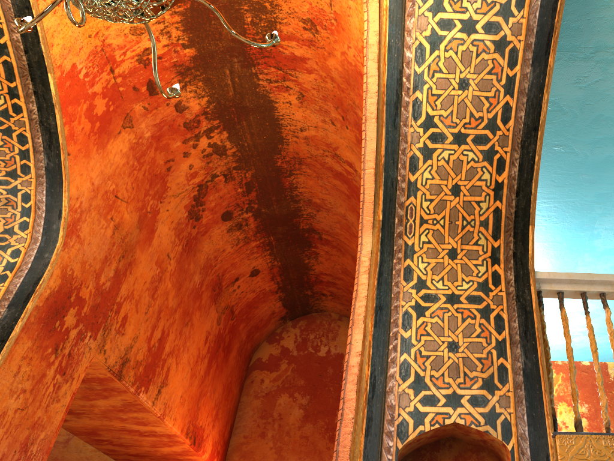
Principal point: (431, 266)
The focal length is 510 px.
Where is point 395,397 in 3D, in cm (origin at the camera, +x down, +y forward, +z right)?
(76, 297, -19)

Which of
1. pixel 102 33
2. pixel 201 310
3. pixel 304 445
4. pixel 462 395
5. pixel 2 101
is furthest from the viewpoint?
pixel 304 445

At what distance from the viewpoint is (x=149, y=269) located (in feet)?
15.0

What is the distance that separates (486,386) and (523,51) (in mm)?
2116

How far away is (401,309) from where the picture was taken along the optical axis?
10.9ft

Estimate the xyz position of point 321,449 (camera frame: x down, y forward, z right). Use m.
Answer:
(2.50, 7.03, -1.46)

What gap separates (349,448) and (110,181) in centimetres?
285

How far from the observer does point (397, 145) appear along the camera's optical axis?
348 cm

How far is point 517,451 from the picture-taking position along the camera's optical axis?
2.83 meters

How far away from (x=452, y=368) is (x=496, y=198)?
124 cm

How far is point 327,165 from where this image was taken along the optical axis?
218 inches

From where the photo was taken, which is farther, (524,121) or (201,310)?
(201,310)

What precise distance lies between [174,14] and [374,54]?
75.6 inches

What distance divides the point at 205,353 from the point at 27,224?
286cm

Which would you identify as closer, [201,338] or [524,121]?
[524,121]

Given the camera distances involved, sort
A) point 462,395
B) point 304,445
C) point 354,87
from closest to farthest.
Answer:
point 462,395, point 354,87, point 304,445

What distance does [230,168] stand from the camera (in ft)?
17.6

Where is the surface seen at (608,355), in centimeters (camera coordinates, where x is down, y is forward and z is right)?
(132, 770, 271)

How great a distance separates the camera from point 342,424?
2.88 meters

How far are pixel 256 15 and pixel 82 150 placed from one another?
175 centimetres

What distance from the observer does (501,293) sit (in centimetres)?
343

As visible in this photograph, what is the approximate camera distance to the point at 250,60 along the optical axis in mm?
4580

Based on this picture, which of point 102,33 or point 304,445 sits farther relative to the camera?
point 304,445
